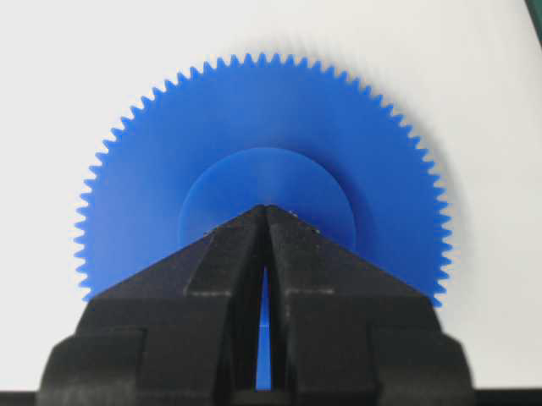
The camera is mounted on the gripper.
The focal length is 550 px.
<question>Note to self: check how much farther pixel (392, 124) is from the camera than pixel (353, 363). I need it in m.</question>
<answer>I'd say 0.107 metres.</answer>
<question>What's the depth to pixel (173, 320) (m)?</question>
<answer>0.074 metres.</answer>
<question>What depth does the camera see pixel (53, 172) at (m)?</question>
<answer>Depth: 0.185 metres.</answer>
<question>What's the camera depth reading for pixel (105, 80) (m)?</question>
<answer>Depth: 0.184 metres.</answer>
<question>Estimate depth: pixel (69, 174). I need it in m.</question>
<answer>Somewhere near 0.185 metres.</answer>
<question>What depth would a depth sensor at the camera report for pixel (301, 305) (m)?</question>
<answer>0.078 metres.</answer>
